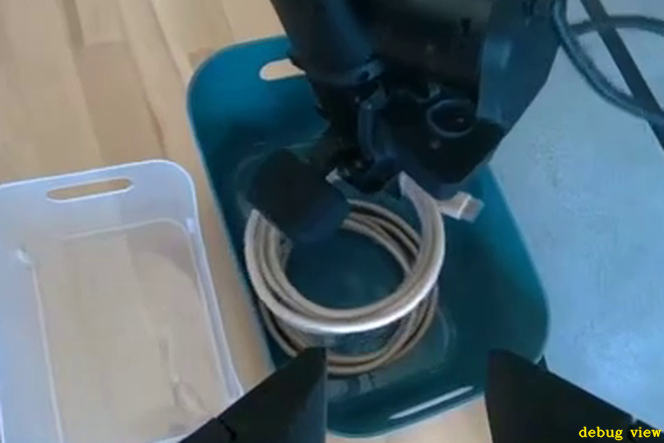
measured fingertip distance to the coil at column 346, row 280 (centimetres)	36.1
